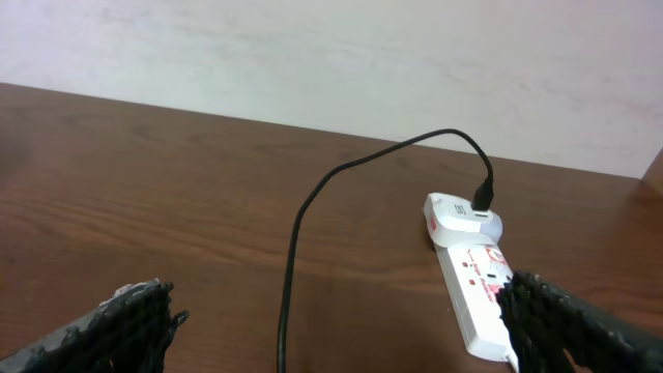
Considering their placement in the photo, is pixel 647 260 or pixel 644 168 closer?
pixel 647 260

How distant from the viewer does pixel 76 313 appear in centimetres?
25.4

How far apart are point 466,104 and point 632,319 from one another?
14.50 inches

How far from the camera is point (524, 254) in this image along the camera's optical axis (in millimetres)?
377

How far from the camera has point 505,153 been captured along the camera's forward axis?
1.988 ft

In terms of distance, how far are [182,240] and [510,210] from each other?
408 mm

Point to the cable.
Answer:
(295, 238)

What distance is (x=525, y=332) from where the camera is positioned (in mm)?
77

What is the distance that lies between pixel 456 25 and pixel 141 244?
1.689 feet

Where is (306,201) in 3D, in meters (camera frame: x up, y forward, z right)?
(-0.020, 0.412, -0.027)

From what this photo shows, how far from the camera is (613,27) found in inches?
19.37

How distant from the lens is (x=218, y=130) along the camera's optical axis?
21.78 inches

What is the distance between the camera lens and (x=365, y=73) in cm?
55.2

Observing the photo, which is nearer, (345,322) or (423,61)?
(345,322)

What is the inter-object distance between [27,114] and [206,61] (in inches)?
11.43

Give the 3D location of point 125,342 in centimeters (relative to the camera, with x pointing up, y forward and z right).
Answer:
(-3.6, 7.7, -4.7)

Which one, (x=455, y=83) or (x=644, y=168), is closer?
(x=455, y=83)

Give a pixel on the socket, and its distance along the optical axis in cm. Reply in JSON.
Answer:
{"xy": [471, 285], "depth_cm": 29.7}

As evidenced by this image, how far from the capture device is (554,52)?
51.6 cm
